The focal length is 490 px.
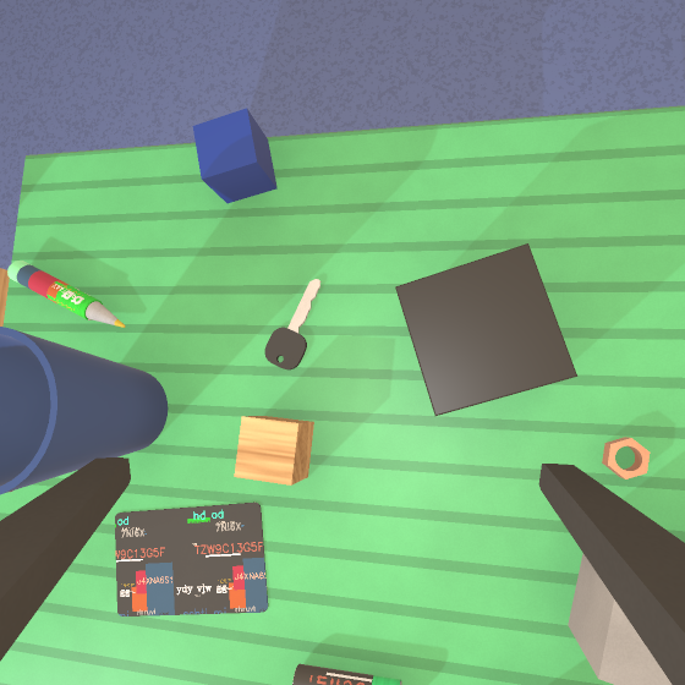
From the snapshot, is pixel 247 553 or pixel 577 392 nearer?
pixel 577 392

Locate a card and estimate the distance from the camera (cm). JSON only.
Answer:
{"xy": [191, 560], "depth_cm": 26.1}

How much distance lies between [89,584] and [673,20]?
1394 mm

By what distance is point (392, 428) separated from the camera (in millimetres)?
249

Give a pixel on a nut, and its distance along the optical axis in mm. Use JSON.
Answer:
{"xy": [637, 450], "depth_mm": 218}

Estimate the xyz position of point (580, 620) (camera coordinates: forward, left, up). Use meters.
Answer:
(0.208, -0.101, -0.118)

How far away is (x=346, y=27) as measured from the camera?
1.192 m

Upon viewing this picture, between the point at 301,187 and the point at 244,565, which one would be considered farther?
the point at 301,187

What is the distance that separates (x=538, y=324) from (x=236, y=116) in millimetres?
184

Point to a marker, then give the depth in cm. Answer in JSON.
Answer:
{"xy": [61, 292], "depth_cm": 28.5}

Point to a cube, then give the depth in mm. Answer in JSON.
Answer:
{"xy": [485, 330], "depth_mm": 193}

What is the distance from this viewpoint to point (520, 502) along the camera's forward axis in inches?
9.15

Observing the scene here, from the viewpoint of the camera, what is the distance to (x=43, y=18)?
1.394 m

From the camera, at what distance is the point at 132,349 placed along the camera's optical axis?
28.6 cm

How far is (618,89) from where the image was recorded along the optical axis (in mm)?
1040

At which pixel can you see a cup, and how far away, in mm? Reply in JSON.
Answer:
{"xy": [81, 409], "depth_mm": 199}

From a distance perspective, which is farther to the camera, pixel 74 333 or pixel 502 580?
pixel 74 333

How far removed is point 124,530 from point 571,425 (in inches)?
9.48

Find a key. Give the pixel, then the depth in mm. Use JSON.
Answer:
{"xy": [290, 335], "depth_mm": 264}

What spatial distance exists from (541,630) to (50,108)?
1627mm

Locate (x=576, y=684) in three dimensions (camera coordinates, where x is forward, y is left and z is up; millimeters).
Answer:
(218, -104, -152)

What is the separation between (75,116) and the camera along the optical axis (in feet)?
4.347

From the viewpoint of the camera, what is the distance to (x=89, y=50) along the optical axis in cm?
134.5
